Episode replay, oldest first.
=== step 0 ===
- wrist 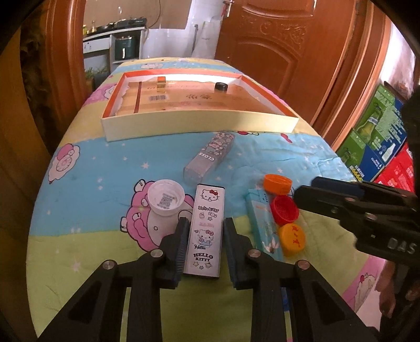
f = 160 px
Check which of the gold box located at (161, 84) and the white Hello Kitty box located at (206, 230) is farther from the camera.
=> gold box
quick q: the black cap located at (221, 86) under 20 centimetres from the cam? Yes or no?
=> no
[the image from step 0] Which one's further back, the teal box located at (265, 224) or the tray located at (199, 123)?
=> tray
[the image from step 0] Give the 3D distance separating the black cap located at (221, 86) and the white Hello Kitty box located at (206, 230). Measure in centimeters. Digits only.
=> 32.4
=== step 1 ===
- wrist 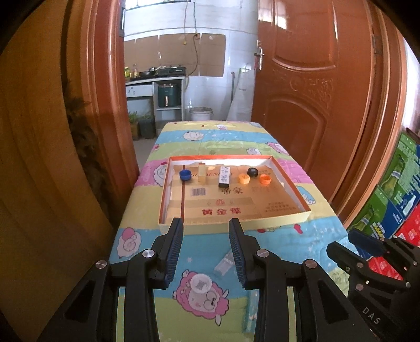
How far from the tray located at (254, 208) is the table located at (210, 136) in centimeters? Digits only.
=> 39.1
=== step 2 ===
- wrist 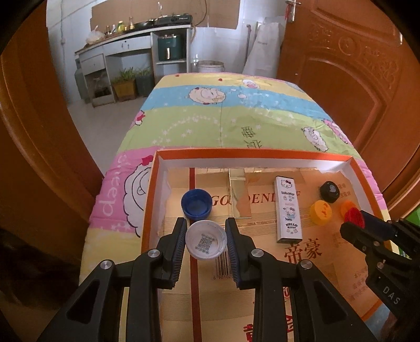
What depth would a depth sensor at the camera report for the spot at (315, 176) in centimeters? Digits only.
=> 19.5
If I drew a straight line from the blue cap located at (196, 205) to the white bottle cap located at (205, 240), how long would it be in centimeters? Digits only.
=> 4.5
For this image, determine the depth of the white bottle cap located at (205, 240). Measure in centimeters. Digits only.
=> 11.6
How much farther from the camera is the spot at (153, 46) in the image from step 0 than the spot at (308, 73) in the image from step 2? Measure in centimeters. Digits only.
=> 90.7
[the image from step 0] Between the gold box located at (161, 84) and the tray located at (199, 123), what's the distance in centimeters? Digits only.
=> 15.4
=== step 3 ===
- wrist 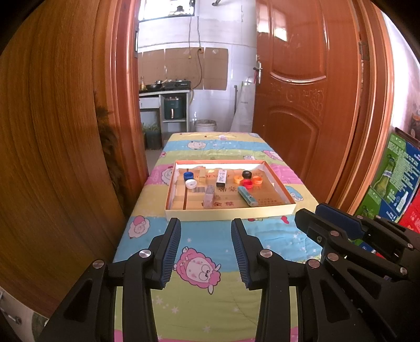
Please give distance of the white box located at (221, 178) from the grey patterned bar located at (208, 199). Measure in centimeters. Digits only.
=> 12.3
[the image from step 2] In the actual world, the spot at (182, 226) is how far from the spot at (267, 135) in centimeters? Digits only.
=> 21.0
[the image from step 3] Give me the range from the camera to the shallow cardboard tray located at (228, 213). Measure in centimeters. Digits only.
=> 33.2
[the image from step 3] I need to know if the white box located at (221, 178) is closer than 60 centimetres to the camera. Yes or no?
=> yes
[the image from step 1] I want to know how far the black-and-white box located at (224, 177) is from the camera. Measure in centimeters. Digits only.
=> 39.1
